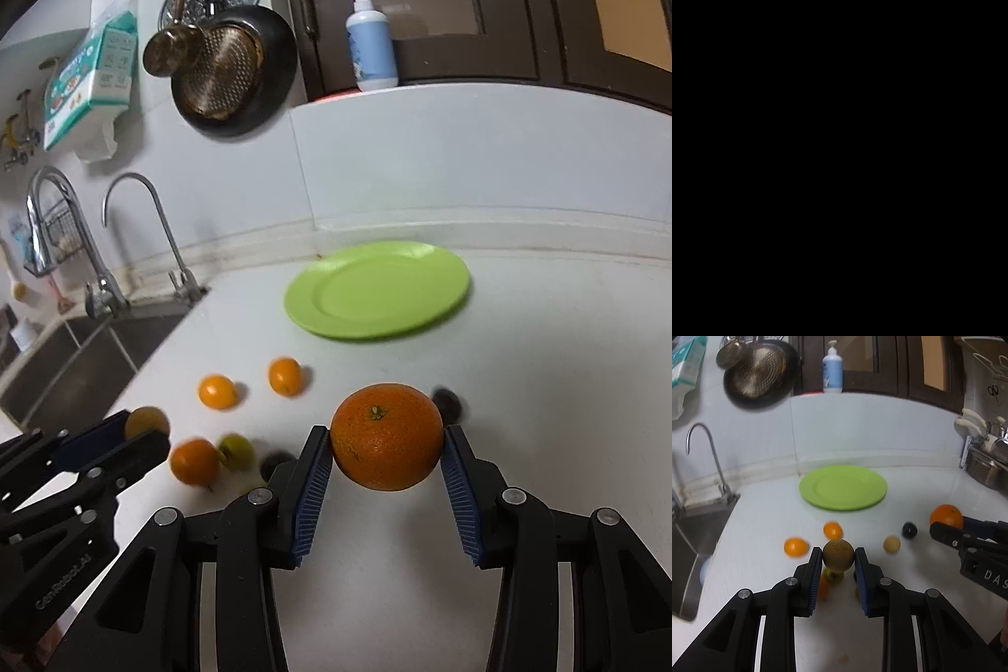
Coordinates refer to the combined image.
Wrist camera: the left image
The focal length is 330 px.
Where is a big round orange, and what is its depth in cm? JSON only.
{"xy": [387, 443], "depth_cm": 10.1}
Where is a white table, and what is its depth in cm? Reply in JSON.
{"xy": [595, 405], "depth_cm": 22.1}
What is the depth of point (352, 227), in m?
0.477
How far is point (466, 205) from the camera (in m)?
0.435
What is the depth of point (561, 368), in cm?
25.9
